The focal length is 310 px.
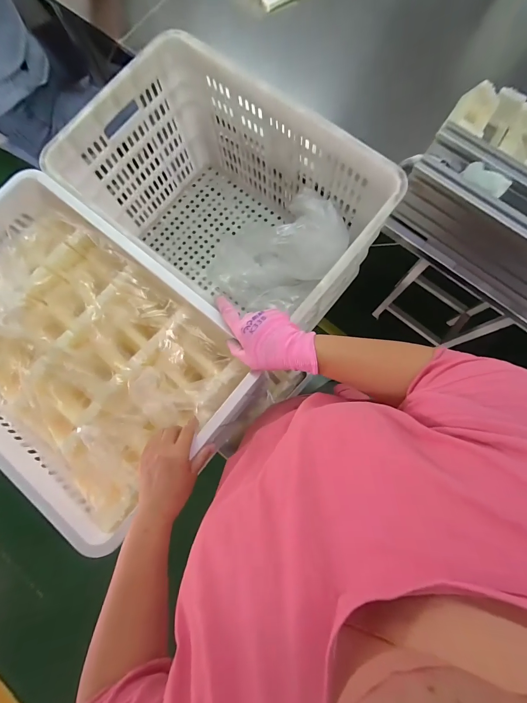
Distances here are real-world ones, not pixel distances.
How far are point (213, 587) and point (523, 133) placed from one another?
88.7 cm

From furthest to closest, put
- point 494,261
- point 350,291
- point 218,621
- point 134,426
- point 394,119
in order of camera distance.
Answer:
point 394,119, point 350,291, point 494,261, point 134,426, point 218,621

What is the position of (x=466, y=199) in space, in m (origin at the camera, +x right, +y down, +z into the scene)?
(0.330, -0.247, 0.497)

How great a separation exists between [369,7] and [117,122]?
78.79 inches

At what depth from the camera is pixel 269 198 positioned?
79.4 cm

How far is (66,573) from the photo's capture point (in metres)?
1.502

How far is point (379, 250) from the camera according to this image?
1.233 metres

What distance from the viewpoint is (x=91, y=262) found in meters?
0.547

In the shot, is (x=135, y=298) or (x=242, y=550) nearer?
(x=242, y=550)

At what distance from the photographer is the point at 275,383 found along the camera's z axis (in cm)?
97.6

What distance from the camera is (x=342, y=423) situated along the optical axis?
0.917 feet

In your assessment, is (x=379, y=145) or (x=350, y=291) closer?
(x=350, y=291)

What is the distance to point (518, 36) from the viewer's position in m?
1.464

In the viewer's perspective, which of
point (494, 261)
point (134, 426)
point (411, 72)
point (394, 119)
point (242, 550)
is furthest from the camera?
point (394, 119)

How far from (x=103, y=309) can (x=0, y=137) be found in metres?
0.843

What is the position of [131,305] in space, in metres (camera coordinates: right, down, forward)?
(-0.214, -0.074, 0.494)

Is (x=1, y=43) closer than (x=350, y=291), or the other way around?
(x=1, y=43)

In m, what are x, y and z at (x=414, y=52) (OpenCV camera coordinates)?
(0.876, -1.730, 1.767)

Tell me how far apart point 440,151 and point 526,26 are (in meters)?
1.745

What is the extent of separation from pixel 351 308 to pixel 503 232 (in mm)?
904

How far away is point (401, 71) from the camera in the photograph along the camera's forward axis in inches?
72.96

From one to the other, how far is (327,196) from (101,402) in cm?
57.7

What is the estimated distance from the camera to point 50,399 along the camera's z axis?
0.483 meters
